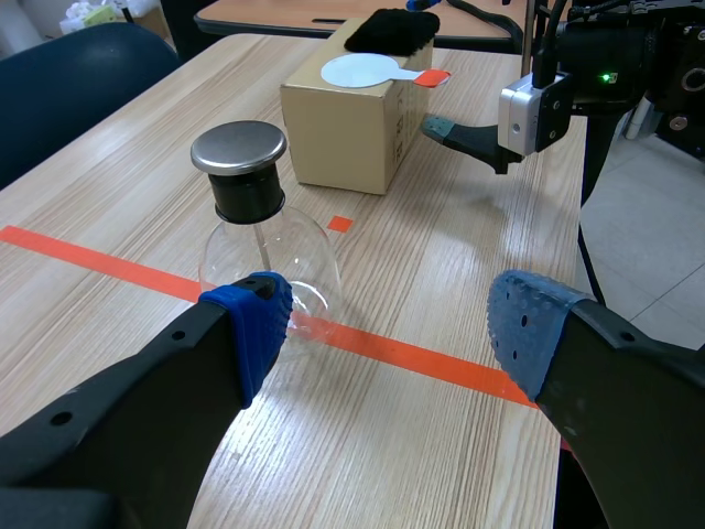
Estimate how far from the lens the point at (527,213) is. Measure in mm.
Its depth is about 401 mm.
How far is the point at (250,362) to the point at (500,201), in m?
Somewhere around 0.357 m.
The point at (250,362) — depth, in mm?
It's about 114 mm away.
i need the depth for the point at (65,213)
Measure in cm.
I'd estimate 44.5 cm.
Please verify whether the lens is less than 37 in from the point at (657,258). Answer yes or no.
No
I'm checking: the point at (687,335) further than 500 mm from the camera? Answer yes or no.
Yes
